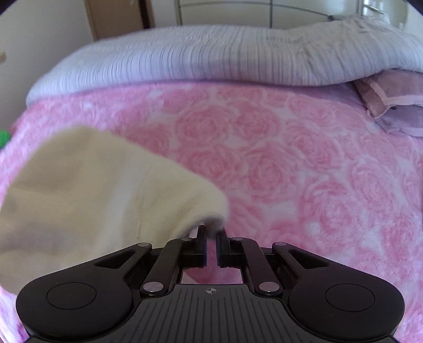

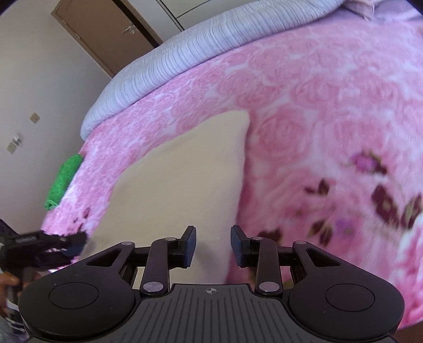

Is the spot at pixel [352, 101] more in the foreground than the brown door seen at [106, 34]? yes
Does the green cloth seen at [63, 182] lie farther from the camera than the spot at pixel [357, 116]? yes
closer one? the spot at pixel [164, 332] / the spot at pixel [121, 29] the spot at pixel [164, 332]
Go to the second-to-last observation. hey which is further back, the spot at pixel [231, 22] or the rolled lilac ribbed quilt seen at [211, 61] the spot at pixel [231, 22]
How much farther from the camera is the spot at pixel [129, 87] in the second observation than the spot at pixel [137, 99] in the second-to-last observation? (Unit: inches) 12 inches
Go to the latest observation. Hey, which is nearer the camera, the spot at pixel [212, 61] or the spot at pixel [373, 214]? the spot at pixel [373, 214]
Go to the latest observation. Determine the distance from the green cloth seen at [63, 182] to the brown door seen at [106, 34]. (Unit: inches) around 77 inches
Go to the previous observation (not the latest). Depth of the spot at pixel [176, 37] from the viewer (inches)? around 23 inches
